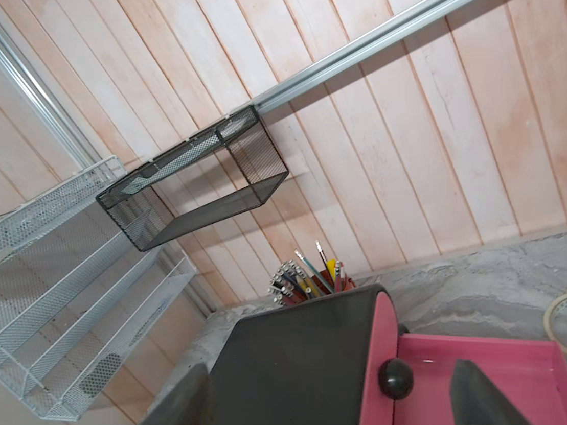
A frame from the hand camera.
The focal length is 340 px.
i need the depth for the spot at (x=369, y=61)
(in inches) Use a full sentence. Measured from the camera, the spot at (x=369, y=61) is 20.8 inches away.
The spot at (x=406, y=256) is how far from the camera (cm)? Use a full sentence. The spot at (x=406, y=256) appears at a camera distance of 67.8 centimetres.
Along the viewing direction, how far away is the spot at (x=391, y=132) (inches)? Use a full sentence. The estimated depth of the spot at (x=391, y=132) from the camera is 22.4 inches.
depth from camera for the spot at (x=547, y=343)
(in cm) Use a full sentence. From where the picture was taken, the spot at (x=547, y=343) is about 32.3 centimetres away.
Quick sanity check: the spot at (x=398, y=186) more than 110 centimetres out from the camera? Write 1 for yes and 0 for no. 0
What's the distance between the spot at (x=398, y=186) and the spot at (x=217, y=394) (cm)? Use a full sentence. Between the spot at (x=398, y=186) and the spot at (x=217, y=394), the distance is 42.5 centimetres.
